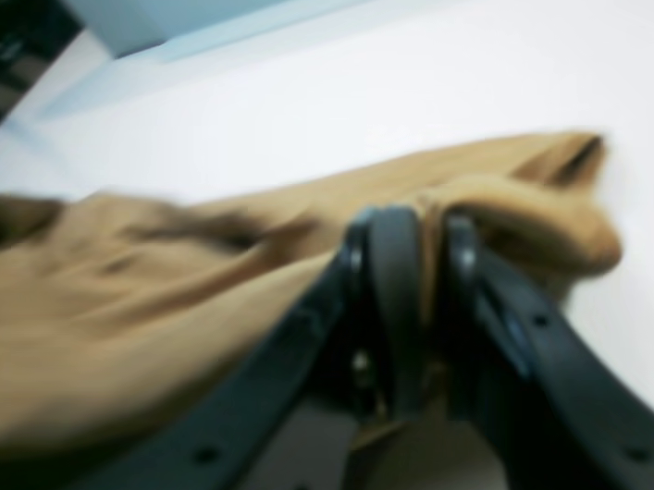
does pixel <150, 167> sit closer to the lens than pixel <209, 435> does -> no
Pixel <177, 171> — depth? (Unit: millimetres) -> 494 mm
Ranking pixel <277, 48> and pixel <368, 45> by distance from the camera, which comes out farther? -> pixel <277, 48>
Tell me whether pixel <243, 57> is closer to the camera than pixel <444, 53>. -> no
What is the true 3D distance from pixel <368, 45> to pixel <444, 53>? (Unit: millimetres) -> 90 mm
